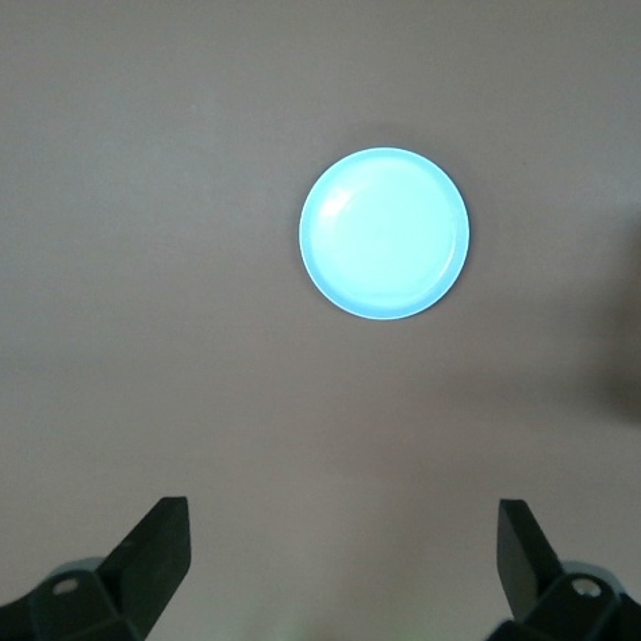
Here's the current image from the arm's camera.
Q1. is the blue plate over 4 in wide
(Y/N)
A1. Y

Q2. Give me the range from the camera to the blue plate.
A2. 22.8 in

